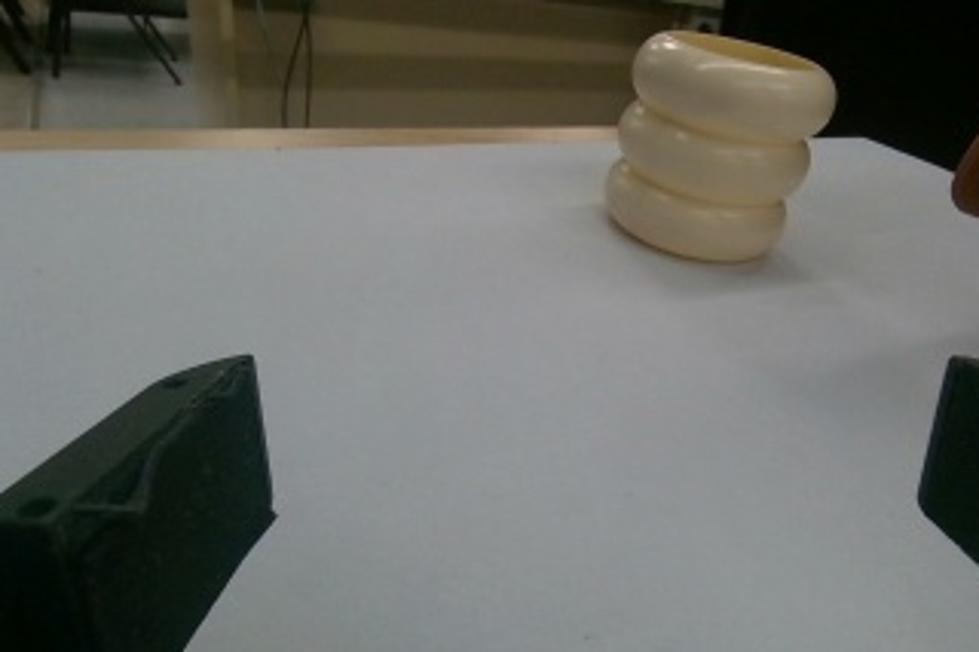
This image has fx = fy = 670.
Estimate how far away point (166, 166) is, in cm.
35.2
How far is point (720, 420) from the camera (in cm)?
24.3
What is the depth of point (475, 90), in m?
1.641
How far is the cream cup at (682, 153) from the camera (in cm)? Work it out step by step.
Physical size ≈ 9.6 cm
Endpoints: (619, 138), (800, 181)
Size in the image = √((800 − 619)² + (181 − 138)²) = 186 px
Distance from the camera = focal length × physical size / size in the image = 670 × 9.6 / 186 = 34.6 cm
